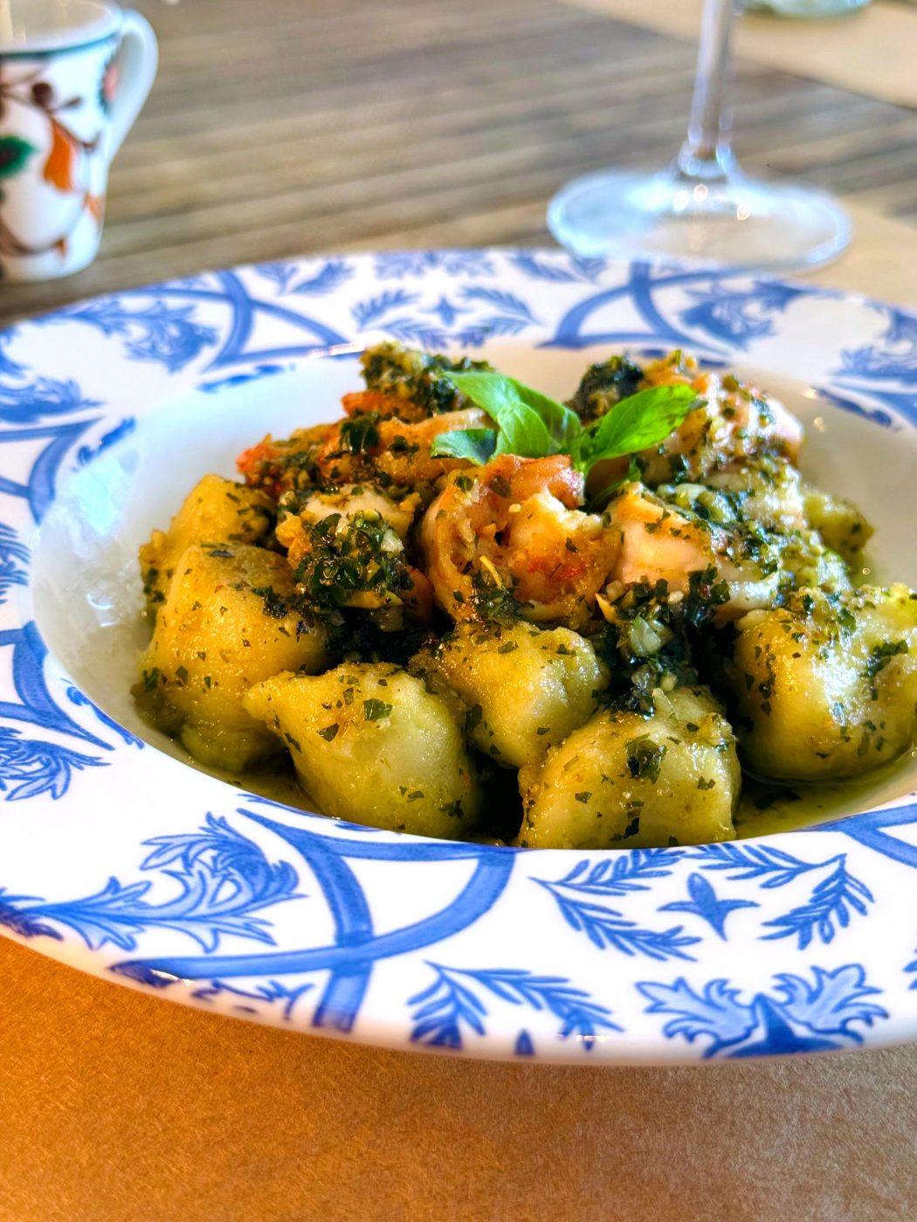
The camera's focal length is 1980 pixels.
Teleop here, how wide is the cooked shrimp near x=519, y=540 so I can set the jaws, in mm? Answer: 34 mm
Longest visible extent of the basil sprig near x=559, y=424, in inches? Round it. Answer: 2 in
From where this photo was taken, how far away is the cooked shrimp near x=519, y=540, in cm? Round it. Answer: 34 cm
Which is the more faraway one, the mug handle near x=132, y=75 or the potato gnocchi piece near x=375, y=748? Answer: the mug handle
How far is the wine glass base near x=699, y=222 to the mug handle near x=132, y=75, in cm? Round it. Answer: 17 cm
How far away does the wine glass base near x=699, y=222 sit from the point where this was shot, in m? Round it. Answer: 0.57 m
